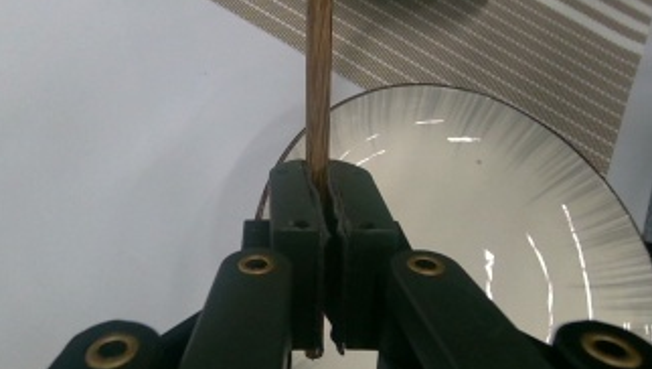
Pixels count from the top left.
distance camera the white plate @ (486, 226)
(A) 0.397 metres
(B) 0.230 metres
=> B
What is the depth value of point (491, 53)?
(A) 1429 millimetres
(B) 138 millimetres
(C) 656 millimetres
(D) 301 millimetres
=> D
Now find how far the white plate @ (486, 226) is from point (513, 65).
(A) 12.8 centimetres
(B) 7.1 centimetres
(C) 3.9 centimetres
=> A
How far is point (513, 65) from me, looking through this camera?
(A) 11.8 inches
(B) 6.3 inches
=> A
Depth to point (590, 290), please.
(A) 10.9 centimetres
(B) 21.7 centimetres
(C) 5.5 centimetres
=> B
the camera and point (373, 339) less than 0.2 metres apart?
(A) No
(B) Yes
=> B
